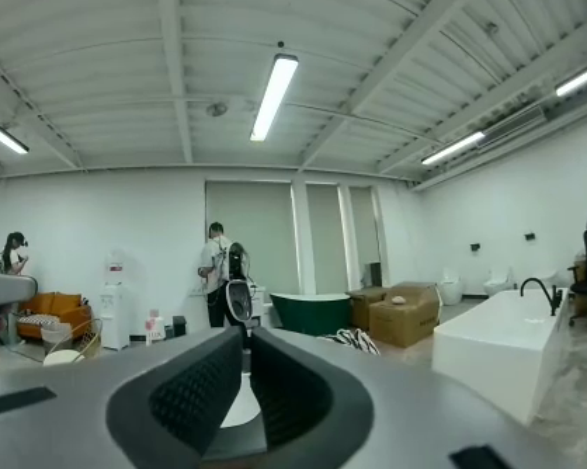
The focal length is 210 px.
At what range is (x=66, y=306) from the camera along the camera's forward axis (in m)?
1.794

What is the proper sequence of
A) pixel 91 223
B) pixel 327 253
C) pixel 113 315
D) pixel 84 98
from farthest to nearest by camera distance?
pixel 327 253 > pixel 91 223 > pixel 113 315 > pixel 84 98

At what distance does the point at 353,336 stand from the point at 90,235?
3.688 meters

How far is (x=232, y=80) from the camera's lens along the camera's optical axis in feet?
5.773

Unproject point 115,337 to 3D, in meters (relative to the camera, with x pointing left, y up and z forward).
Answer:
(2.194, -1.382, 1.960)

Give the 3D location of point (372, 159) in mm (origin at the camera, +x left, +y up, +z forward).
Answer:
(-1572, 1429, 3986)

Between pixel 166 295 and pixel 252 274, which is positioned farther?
pixel 252 274

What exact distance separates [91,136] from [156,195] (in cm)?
132.0

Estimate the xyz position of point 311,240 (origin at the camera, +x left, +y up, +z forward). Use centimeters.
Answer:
(-30.4, -10.9, 368.1)

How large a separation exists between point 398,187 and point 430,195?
0.786 meters

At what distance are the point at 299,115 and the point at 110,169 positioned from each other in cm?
309.6

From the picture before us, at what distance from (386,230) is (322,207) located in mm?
1484

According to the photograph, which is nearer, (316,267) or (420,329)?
(420,329)

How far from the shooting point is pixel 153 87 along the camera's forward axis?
5.112 ft

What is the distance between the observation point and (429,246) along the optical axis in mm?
4660

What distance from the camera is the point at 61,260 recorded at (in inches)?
80.60

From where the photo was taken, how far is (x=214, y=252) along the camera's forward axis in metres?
2.246

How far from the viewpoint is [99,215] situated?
7.881 ft

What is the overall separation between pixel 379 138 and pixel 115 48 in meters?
3.594

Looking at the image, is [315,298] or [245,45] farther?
[315,298]

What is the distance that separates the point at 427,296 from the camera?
8.531 ft

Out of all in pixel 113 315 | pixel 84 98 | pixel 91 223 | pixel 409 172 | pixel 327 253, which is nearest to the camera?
pixel 84 98

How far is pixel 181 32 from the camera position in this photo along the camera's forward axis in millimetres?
1096
